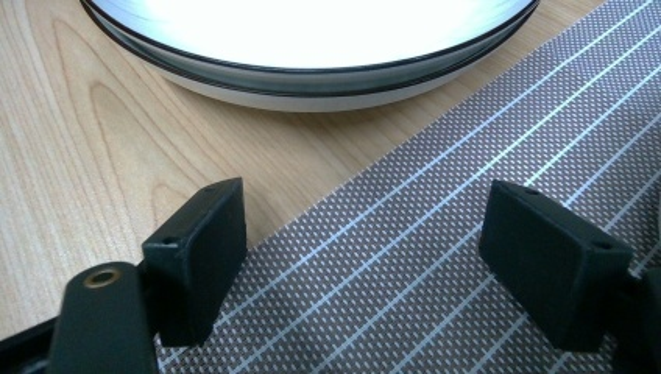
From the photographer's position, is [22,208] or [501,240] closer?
[501,240]

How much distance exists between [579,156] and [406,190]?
6.5 centimetres

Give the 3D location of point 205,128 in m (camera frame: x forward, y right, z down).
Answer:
(0.125, -0.046, -0.021)

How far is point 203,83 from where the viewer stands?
93mm

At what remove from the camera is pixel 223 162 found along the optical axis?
118 mm

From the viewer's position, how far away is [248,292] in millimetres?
97

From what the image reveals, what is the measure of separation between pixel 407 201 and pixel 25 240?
0.120 meters

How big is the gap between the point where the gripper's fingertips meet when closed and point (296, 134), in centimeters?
3.5

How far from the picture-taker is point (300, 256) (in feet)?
0.334

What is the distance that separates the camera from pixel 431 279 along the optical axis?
0.099 m

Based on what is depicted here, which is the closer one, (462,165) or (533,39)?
(462,165)

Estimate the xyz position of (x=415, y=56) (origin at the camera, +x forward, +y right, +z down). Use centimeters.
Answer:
(8.7, 2.2, -3.3)

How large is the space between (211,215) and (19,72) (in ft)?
0.440

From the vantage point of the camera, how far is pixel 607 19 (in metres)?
0.157

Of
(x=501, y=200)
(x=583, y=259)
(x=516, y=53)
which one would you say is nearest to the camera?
(x=583, y=259)

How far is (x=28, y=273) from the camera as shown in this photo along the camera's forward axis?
0.099m

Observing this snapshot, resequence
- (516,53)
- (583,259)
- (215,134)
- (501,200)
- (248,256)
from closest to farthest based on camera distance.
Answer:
(583,259) → (501,200) → (248,256) → (215,134) → (516,53)

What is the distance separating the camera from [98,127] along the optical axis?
0.412ft

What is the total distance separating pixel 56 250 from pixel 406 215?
4.27 inches

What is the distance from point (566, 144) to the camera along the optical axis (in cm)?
12.3

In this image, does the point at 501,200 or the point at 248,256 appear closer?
the point at 501,200

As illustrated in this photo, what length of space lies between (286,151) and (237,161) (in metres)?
0.017

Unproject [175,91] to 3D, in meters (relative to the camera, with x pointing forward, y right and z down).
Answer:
(0.134, -0.061, -0.038)

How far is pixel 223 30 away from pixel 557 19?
151 mm

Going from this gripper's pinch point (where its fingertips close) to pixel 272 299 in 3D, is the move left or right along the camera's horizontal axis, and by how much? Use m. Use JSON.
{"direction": "left", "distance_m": 0.025}

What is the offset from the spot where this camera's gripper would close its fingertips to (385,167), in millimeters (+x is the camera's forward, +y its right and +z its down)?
(5, 10, -13)

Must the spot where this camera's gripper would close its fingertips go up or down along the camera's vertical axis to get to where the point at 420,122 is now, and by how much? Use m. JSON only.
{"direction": "up", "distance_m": 0.031}
